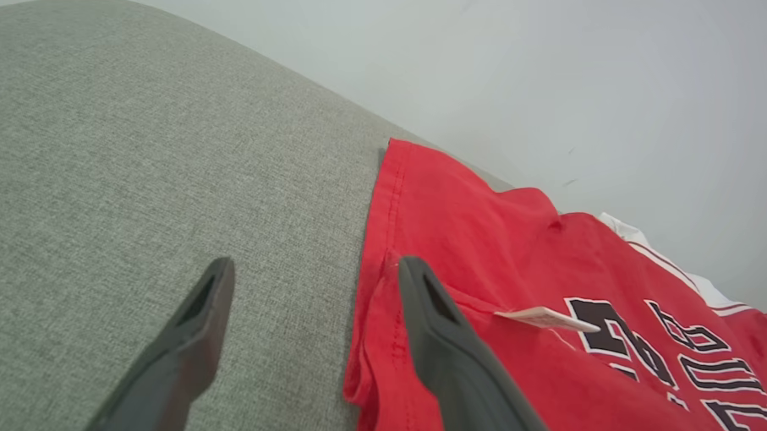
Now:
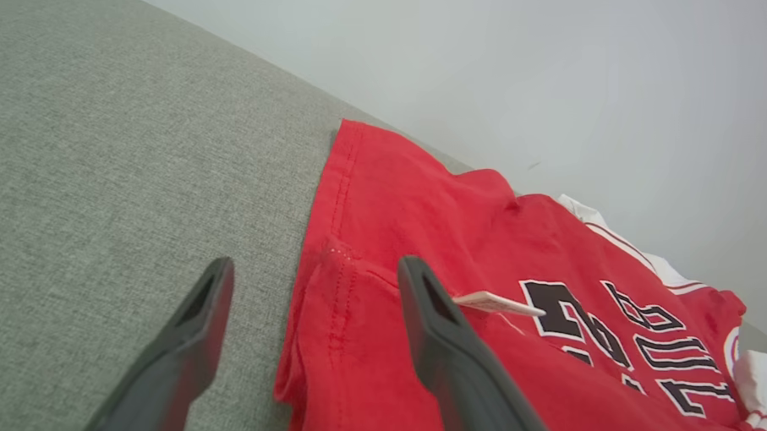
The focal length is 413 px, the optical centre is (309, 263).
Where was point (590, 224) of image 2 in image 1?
[632, 243]
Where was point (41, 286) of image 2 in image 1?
[137, 292]
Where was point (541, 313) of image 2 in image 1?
[593, 330]
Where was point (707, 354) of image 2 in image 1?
[753, 376]
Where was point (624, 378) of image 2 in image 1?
[669, 396]
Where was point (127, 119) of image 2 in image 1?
[198, 139]
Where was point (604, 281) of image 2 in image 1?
[648, 301]
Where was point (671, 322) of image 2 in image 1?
[716, 343]
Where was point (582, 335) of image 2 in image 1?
[628, 353]
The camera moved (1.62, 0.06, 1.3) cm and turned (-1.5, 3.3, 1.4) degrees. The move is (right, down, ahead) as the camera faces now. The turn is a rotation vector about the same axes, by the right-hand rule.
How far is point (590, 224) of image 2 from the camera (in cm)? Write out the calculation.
Same point in image 1: (632, 243)
Lens distortion: too large to triangulate
Estimated depth ≈ 33.5 cm
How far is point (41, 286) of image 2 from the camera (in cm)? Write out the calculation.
Same point in image 1: (137, 292)
Lens distortion: small
With the camera's turn undone = (137, 292) rotated by (1.5, -3.3, -1.4) degrees = (109, 286)
Disparity in x = 109 − 41 = 68 px
Pixels from centre = 109 − 309 = -200 px
Depth = (focal length × move right − pixels from centre × move ahead) ÷ disparity = (413 × 1.62 − (-200) × 1.3) ÷ 68 = (669.06 − (-260)) ÷ 68 = 929.06 ÷ 68 = 13.7 cm
